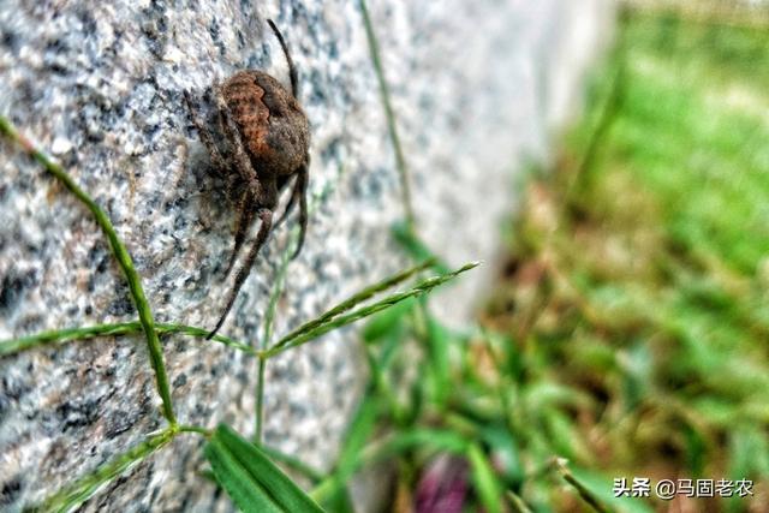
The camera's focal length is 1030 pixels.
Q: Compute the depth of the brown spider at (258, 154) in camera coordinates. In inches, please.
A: 5.3 in from the camera.
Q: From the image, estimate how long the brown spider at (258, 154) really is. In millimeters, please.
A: 42 mm or so.
